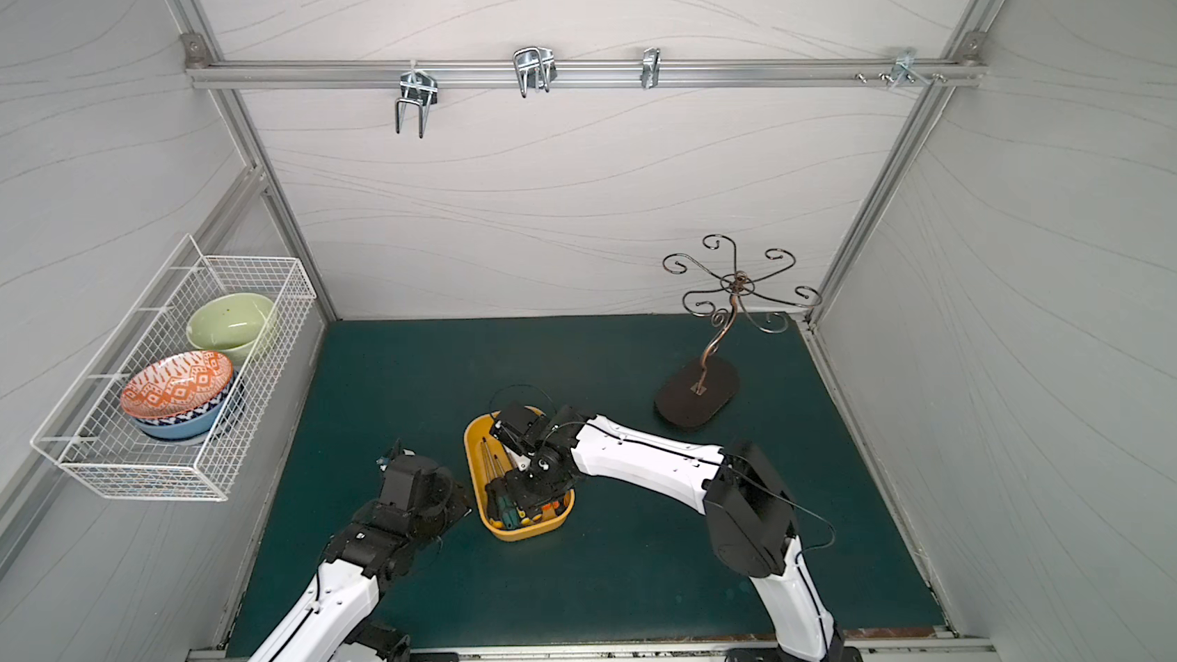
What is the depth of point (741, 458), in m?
0.539
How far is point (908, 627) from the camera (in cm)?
80.4
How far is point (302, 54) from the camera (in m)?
0.817
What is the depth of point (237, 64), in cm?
81.6
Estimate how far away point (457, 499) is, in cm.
74.1
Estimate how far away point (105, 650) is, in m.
0.636
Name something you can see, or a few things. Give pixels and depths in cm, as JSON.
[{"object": "brown metal jewelry stand", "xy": [701, 391], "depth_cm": 107.2}, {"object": "blue bowl", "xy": [189, 424], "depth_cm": 58.3}, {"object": "green ceramic bowl", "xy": [231, 324], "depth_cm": 74.9}, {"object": "orange patterned bowl", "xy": [171, 386], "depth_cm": 64.5}, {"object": "aluminium cross rail", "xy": [200, 74], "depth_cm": 78.2}]
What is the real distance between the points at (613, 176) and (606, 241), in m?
0.153
